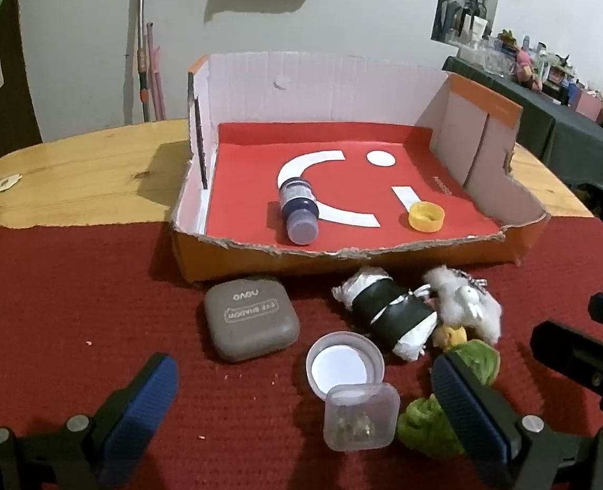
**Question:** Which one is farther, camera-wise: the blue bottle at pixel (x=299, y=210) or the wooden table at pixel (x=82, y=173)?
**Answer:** The wooden table is farther.

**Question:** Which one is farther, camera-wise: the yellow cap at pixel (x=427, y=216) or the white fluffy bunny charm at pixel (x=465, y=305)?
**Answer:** The yellow cap is farther.

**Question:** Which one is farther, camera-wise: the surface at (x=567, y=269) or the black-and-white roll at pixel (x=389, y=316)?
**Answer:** The surface at (x=567, y=269) is farther.

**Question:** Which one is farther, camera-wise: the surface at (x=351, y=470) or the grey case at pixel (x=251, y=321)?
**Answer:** The grey case at pixel (x=251, y=321) is farther.

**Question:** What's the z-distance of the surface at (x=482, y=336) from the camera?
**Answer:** It's 16.7 centimeters away.

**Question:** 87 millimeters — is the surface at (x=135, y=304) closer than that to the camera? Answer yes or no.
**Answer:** No

